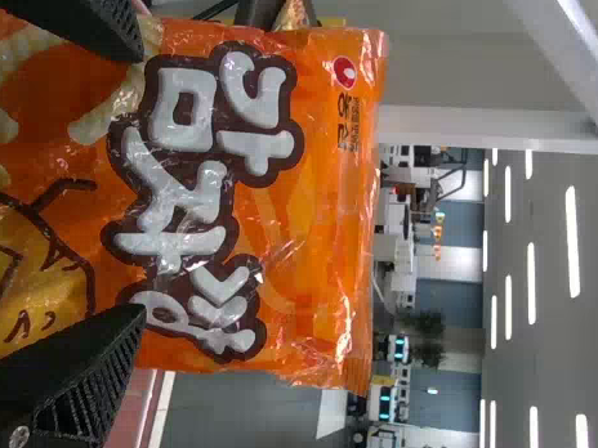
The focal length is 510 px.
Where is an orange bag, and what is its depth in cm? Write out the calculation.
Location: (326, 171)
Edge pixels: (145, 368), (156, 16)
Apparent span = √((156 - 145)² + (368 - 16)²) = 352 px
Actual span ≈ 14.0 cm
Depth = focal length · actual span / apparent span = 510 · 14.0 / 352 = 20.3 cm
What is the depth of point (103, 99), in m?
0.170
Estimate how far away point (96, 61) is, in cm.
17.1
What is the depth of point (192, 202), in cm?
18.2
